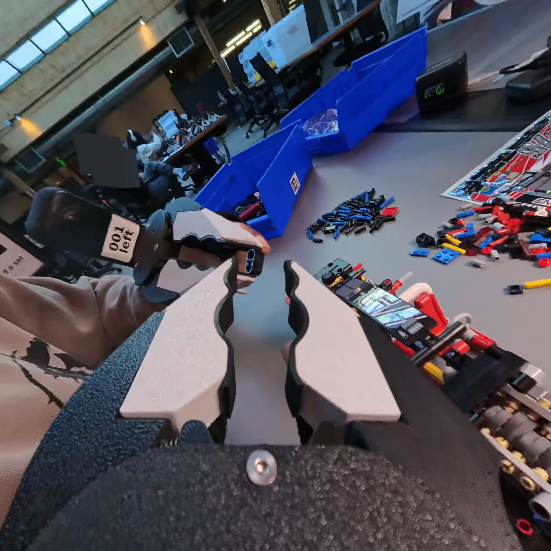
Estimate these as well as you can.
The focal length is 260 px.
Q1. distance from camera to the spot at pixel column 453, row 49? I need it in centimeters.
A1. It's 293.6cm away.

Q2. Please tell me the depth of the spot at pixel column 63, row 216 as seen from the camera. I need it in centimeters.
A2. It's roughly 19.4cm from the lens.

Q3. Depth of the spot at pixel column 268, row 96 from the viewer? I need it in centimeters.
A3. Approximately 408.0cm.

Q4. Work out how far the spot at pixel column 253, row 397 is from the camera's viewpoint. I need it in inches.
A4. Close to 10.2in.

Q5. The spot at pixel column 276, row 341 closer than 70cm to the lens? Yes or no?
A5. Yes.

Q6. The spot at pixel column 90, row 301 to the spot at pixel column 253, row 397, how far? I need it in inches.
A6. Approximately 11.5in.

